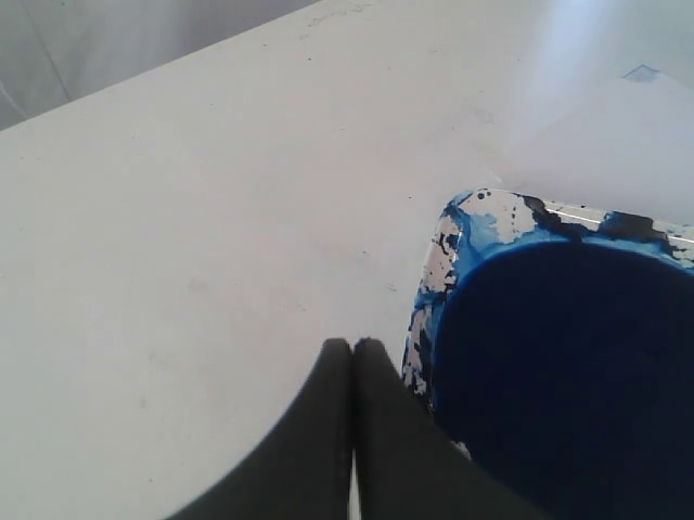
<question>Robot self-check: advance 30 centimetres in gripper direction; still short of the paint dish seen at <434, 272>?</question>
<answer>no</answer>
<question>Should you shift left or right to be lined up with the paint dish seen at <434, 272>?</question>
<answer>From what I can see, right.</answer>
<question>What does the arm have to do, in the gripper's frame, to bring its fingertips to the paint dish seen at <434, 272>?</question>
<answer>It's 5.0 centimetres to the right, 5.5 centimetres down and 17.9 centimetres forward in the gripper's frame.</answer>
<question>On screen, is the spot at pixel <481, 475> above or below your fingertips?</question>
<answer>The spot at pixel <481, 475> appears below the fingertips in the frame.</answer>
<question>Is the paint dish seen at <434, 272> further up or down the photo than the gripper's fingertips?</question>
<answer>The paint dish seen at <434, 272> is further up in the photo.</answer>
